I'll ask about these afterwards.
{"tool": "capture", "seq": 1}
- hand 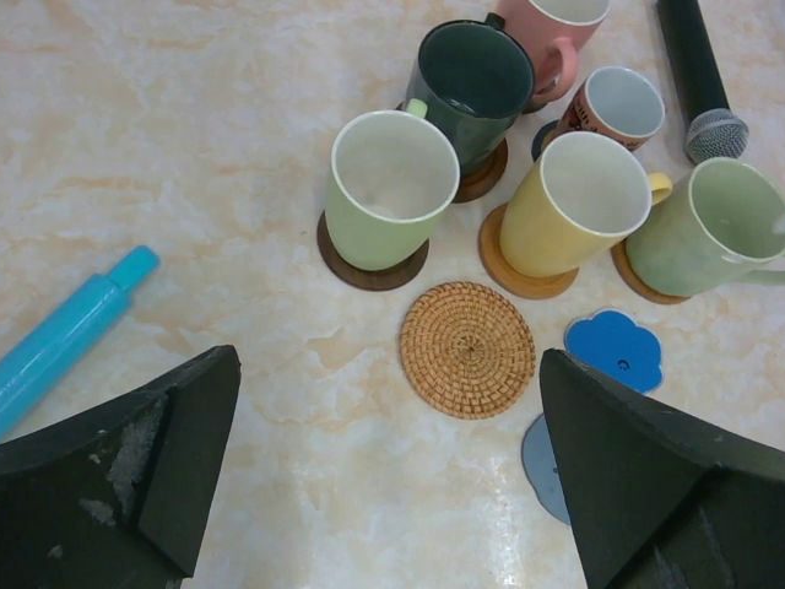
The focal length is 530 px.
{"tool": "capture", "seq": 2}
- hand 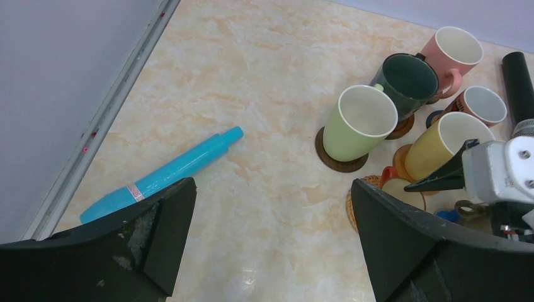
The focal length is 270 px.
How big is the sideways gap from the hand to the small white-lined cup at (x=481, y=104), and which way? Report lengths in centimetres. right by 33.4
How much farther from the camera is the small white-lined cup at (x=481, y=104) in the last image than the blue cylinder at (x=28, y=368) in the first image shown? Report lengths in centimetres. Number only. 10.8
